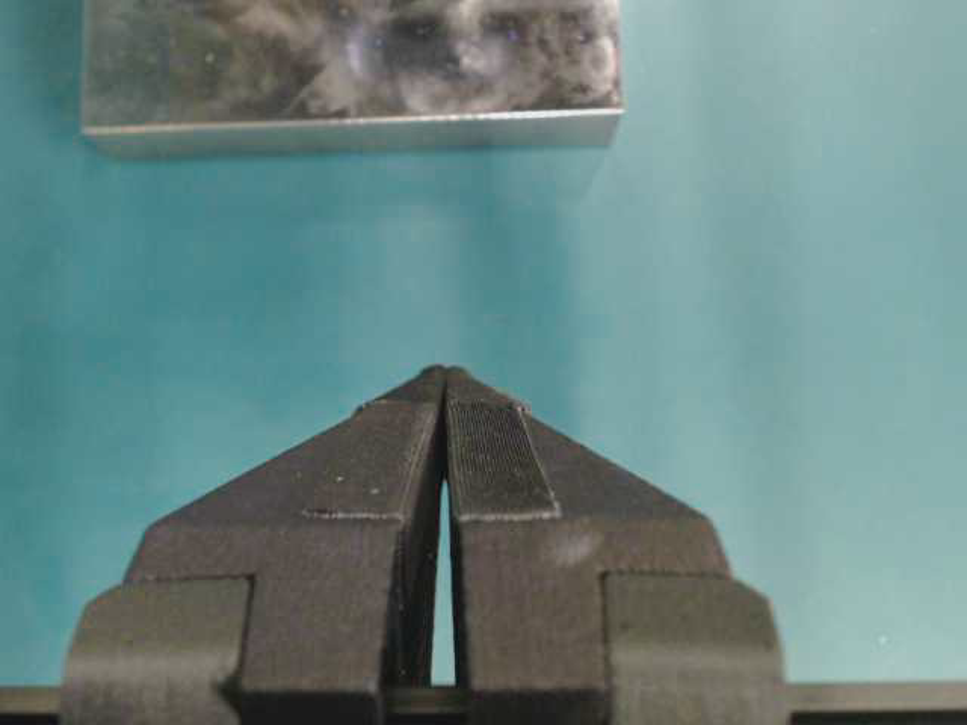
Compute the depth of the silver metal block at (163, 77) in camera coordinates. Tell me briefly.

Depth: 26.3cm.

